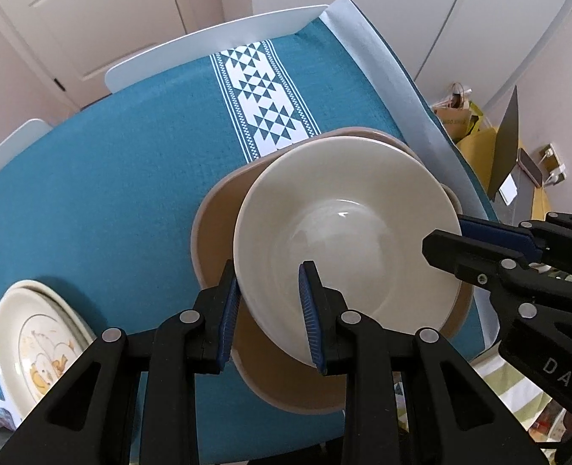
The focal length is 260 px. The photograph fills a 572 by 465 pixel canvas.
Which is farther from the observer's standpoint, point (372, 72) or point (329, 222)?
point (372, 72)

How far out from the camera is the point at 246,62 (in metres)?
0.24

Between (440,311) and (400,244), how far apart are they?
0.05m

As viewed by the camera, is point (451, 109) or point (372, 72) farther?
point (451, 109)

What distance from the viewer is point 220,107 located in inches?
9.20

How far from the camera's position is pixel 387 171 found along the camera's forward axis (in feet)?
0.45

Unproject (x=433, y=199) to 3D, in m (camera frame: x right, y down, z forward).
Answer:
(0.084, -0.016, 0.131)

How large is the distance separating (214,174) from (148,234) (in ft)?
0.26

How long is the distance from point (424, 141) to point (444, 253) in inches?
4.81

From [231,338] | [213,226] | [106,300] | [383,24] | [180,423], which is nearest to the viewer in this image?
[180,423]

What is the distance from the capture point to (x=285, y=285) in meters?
0.14

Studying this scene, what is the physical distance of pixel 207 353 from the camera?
0.07 meters

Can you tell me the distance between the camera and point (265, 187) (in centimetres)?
12.3

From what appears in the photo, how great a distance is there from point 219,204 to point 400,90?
0.612ft

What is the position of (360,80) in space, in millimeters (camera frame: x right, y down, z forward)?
(80, -156, 231)

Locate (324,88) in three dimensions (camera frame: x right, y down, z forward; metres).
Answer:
(0.043, -0.152, 0.246)

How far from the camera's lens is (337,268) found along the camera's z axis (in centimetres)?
14.9

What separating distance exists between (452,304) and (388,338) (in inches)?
2.76

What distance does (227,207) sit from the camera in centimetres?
14.6

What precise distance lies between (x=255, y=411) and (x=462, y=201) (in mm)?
239

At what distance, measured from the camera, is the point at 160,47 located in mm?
198

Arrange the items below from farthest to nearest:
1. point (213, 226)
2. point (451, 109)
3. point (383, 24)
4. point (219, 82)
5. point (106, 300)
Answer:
point (451, 109) > point (383, 24) > point (219, 82) > point (106, 300) > point (213, 226)

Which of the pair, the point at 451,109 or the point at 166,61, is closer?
the point at 166,61
